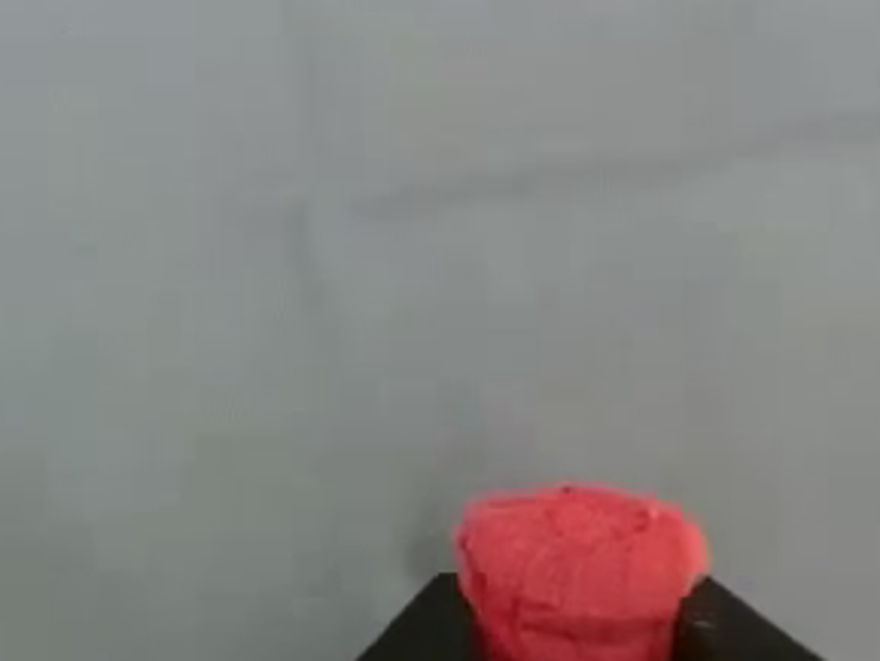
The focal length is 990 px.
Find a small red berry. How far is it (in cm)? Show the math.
Location: (577, 568)
Opposite edges: (461, 585), (670, 642)
Apparent size = sqrt((670 - 461)**2 + (642 - 585)**2) = 217 px
Physical size ~ 2.0 cm
Distance from the camera = focal length * physical size / apparent size = 990 * 2.0 / 217 = 9.1 cm
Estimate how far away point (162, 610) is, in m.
0.11
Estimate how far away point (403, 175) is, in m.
0.12
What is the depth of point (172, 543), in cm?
10.9
